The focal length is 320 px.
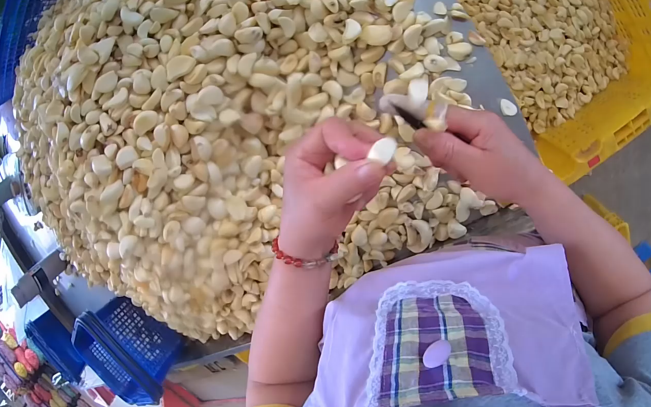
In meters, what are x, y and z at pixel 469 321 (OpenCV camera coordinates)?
(0.098, 0.079, 0.187)

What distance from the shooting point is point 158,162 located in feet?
1.06

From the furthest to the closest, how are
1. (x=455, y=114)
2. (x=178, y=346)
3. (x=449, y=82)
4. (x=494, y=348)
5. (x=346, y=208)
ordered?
(x=178, y=346)
(x=449, y=82)
(x=346, y=208)
(x=455, y=114)
(x=494, y=348)

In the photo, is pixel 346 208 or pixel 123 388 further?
pixel 123 388

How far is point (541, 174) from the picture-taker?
20.7 centimetres

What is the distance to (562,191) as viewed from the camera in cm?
20.7

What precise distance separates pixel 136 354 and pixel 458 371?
59.1cm

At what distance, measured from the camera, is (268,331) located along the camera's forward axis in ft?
1.00

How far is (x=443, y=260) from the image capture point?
0.26m

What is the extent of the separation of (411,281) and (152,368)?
54.7 cm

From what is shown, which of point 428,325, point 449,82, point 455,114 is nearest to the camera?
point 428,325

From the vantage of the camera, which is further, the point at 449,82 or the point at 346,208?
the point at 449,82

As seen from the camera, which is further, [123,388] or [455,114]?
[123,388]

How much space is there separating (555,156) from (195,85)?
1.718ft

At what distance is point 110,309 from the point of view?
50.4 cm

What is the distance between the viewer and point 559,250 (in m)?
0.20

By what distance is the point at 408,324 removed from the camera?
0.20 m

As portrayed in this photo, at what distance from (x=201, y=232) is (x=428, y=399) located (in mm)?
333

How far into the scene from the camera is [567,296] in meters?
0.19

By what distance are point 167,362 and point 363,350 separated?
553mm

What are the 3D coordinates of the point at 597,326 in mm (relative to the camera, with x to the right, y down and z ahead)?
(299, 126, 230)

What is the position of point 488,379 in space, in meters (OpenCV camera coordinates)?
(0.090, 0.096, 0.138)

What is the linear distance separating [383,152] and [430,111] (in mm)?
59
